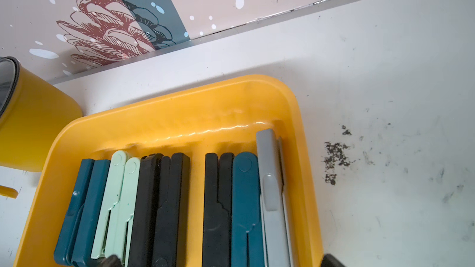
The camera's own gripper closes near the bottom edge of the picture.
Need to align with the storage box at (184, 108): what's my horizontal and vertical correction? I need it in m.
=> left by 0.048 and up by 0.020
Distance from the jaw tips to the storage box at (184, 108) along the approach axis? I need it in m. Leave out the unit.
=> 0.189
